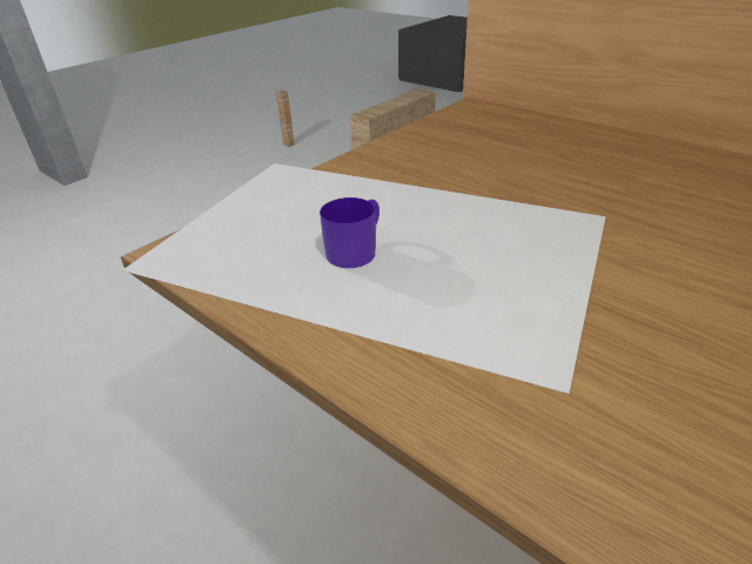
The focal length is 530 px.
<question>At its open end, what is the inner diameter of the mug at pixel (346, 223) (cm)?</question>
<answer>7.9 cm</answer>
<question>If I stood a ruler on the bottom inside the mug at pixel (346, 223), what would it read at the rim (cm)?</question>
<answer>7.4 cm</answer>
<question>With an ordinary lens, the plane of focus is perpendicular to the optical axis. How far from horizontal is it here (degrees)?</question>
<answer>54 deg</answer>
